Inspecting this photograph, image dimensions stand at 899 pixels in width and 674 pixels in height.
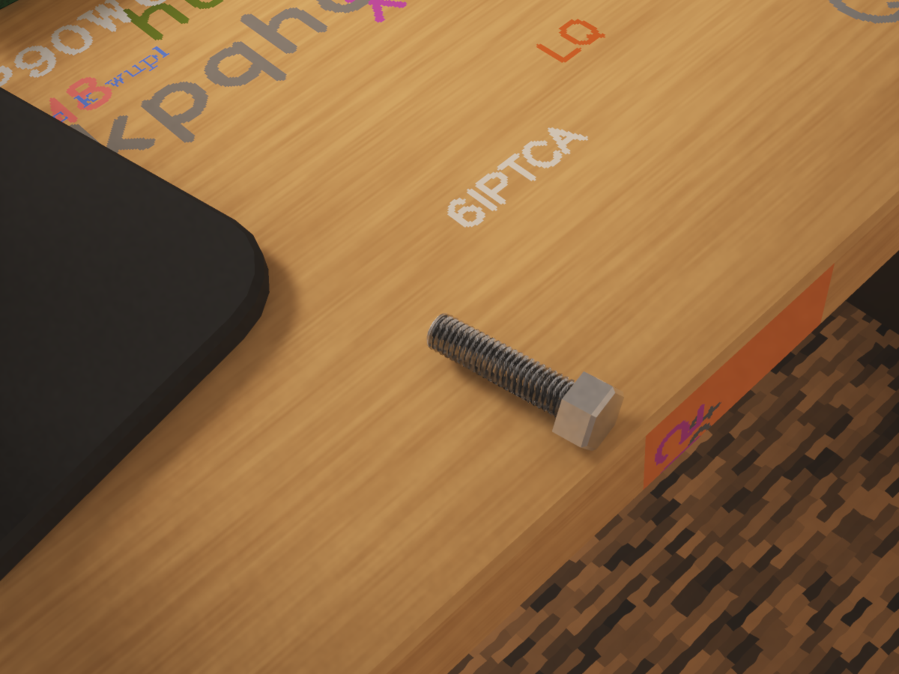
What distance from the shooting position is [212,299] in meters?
0.309

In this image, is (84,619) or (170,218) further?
(170,218)

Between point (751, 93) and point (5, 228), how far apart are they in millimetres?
212

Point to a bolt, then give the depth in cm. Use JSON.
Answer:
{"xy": [532, 382], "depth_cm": 28.2}

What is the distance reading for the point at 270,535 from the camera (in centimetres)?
27.8

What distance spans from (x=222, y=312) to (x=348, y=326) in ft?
0.105

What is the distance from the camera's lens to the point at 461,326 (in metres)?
0.293

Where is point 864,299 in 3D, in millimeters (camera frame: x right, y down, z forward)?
(478, -43, 1395)

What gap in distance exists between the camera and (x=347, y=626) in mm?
263

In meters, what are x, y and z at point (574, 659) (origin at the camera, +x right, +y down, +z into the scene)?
(0.124, 0.319, 1.201)

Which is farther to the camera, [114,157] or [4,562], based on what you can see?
[114,157]

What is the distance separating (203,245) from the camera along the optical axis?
320 mm

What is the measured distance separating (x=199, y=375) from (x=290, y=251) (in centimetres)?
4.7

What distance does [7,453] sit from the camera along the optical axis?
0.287 meters

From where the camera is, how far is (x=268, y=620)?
266mm

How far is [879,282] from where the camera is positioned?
135.7cm

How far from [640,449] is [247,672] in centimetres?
10.3

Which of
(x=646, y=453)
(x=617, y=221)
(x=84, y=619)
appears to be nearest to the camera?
(x=84, y=619)
